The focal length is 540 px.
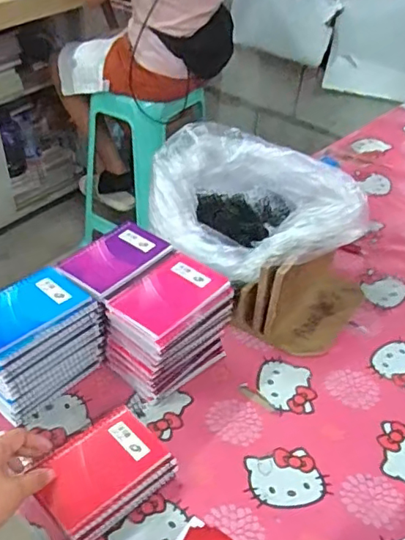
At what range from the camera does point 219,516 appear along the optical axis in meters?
0.549

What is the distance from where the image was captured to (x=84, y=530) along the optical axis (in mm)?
495

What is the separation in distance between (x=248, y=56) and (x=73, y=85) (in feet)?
2.591

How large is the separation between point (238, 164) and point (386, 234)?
30.9cm

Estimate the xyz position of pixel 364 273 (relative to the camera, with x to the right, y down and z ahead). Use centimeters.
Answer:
(25.1, 0.9, 86.4)

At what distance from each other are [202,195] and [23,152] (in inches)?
54.33

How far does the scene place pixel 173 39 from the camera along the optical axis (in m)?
1.527

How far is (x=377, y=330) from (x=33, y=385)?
47.5 cm

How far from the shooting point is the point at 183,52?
161.4 centimetres

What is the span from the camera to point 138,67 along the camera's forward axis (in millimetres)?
1538

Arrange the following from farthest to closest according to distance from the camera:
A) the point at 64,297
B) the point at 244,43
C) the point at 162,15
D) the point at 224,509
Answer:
the point at 244,43 → the point at 162,15 → the point at 64,297 → the point at 224,509

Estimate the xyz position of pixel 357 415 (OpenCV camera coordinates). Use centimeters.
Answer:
(18.8, 17.9, 65.7)

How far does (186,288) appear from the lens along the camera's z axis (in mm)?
652

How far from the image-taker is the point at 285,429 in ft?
2.090

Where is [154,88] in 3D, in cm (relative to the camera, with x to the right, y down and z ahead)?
(-13.8, -50.8, 158.5)

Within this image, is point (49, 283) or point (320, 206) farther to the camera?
point (320, 206)

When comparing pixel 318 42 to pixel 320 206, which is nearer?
pixel 320 206

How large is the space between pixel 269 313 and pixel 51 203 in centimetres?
156.3

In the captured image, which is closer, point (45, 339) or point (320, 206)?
point (45, 339)

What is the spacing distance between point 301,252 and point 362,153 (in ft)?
1.756

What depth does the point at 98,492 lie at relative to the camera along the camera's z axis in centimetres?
56.1

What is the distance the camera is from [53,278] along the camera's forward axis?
64.5cm

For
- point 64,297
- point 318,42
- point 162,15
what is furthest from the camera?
point 318,42
